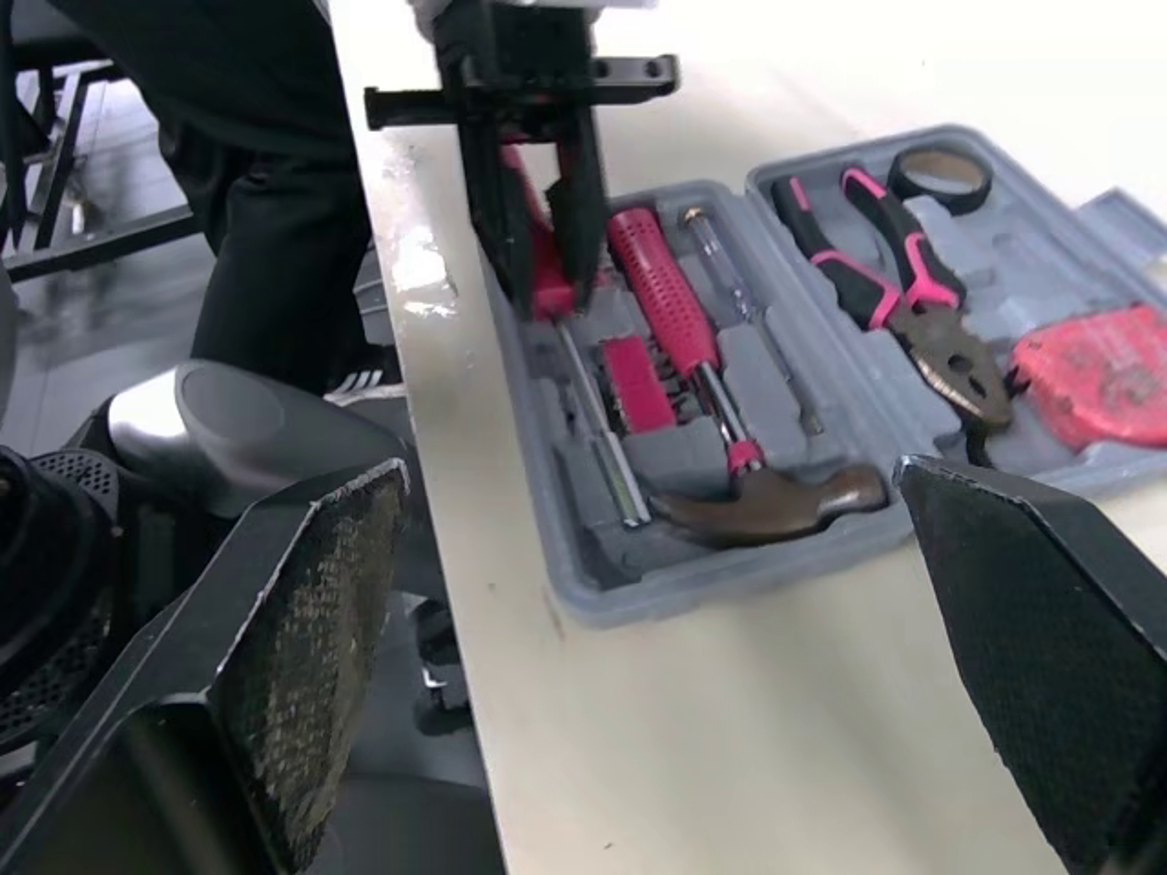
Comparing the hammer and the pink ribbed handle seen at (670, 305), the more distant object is the pink ribbed handle.
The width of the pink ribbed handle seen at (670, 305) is 2 centimetres.
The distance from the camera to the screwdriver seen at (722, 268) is 30 centimetres.
